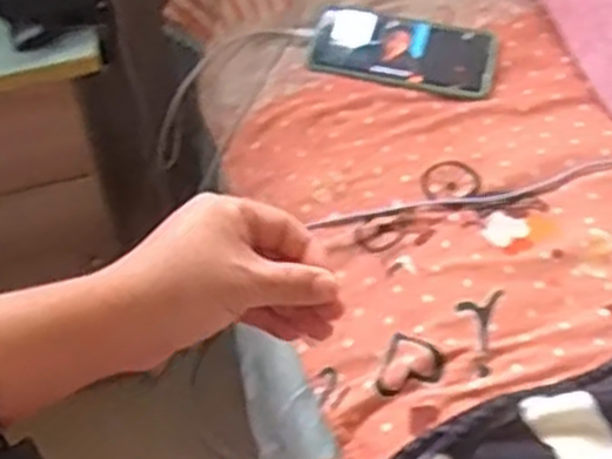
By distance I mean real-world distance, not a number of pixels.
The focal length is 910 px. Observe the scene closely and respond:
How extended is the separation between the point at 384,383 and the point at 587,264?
0.579 feet

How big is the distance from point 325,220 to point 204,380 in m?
0.51

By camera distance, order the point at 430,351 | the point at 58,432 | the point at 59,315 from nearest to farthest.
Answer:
the point at 59,315
the point at 430,351
the point at 58,432

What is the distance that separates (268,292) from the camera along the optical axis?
489 mm

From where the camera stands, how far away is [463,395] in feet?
1.97

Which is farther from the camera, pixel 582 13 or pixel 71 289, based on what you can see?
pixel 582 13

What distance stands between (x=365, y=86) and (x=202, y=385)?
51.6 centimetres

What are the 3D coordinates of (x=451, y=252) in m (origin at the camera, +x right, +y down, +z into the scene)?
(0.106, 0.017, 0.660)

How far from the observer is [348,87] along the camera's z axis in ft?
2.58

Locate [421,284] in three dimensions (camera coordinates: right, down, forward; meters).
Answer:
(0.082, 0.039, 0.649)

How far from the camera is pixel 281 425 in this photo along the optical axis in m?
0.66

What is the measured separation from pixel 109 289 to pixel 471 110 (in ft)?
1.33

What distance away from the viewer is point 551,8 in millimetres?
816

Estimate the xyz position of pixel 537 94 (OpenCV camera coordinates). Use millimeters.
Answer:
(199, -116, 769)

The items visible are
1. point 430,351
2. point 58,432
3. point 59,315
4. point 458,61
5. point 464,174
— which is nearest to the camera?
point 59,315

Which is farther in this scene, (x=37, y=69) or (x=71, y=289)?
(x=37, y=69)

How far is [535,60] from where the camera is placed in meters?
0.79

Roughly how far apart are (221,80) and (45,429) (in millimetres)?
509

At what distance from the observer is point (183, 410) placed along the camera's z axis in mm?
1147

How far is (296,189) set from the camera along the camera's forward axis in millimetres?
735

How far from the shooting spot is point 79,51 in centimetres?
77.9

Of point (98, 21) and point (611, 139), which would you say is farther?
point (98, 21)

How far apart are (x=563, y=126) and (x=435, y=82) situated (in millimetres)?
116
